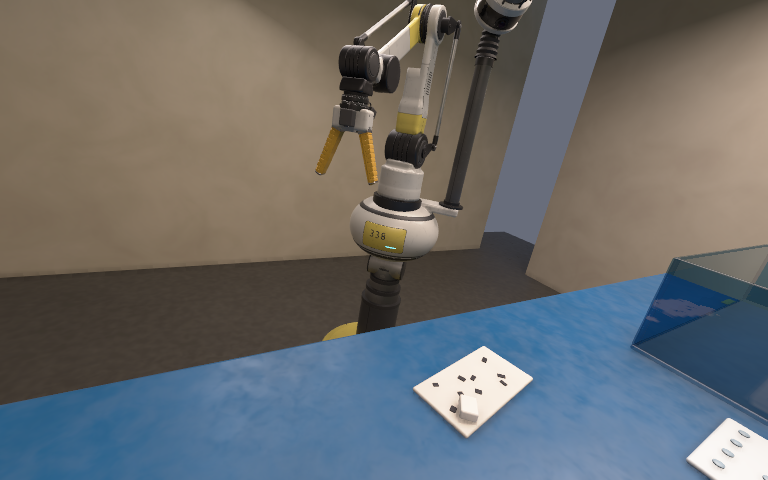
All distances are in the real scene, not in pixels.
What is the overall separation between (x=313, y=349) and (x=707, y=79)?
3.02m

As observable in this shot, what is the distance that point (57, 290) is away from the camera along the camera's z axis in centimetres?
189.7

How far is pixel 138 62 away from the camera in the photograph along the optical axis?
1879 mm

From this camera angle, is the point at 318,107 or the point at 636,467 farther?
the point at 318,107

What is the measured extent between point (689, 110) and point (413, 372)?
284.1 cm

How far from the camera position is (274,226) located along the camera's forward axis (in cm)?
261.9

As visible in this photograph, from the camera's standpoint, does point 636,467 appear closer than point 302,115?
Yes

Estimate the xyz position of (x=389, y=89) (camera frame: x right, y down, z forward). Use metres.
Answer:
(0.014, -0.370, 0.808)

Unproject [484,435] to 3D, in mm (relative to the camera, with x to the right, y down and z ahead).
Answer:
(161, 314, 528)

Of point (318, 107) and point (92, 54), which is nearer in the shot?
point (92, 54)

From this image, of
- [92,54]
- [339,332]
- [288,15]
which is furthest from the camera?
[288,15]

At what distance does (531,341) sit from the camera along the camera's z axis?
0.81 m

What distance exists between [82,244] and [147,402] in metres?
2.21

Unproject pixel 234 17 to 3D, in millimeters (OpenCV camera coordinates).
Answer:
(-920, -1368, 2020)

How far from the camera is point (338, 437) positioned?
18.99 inches

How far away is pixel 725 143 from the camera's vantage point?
2.11 m

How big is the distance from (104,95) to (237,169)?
787mm

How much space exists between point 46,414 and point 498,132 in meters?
3.69

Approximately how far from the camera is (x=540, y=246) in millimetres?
3230

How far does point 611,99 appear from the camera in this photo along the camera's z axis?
8.722 feet

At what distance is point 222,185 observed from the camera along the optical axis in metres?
2.33

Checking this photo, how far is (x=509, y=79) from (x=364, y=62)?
10.235 feet

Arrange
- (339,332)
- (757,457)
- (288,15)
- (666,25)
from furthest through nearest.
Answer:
(666,25), (288,15), (339,332), (757,457)
